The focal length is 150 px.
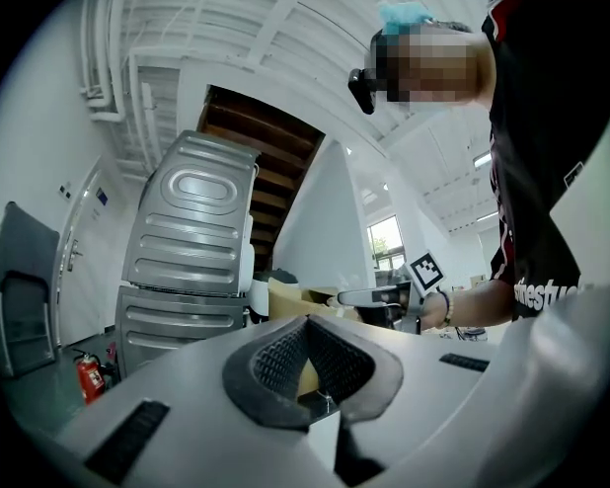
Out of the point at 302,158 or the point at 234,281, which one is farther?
the point at 302,158

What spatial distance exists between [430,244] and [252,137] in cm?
517.5

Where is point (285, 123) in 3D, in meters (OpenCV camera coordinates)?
(-0.200, -1.269, 1.321)

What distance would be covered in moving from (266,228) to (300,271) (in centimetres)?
82.0

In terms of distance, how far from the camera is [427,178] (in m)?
2.14

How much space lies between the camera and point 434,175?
80.35 inches

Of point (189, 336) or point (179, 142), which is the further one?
point (179, 142)

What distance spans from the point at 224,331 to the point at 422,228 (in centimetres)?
200.3

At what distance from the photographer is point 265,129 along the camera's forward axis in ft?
4.14

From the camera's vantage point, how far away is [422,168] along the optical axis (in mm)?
1939

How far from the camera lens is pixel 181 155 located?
543 mm

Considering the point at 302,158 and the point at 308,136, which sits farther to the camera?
the point at 302,158

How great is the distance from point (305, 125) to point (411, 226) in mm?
1655

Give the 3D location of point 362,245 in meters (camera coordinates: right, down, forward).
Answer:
(0.428, 0.011, 1.067)

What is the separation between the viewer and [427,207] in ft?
8.89

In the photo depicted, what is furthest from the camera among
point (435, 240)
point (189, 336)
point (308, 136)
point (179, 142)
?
point (435, 240)

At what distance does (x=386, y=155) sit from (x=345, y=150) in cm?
60.1

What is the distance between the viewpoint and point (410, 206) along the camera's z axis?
5.103 ft

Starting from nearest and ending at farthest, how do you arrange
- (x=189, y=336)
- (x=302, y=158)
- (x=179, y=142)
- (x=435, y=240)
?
(x=189, y=336) → (x=179, y=142) → (x=302, y=158) → (x=435, y=240)

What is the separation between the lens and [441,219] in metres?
3.46

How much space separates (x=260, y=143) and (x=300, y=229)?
1099 millimetres

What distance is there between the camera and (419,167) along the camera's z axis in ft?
6.34

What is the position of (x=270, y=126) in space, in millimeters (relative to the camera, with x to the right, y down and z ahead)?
(-334, -1161, 1237)
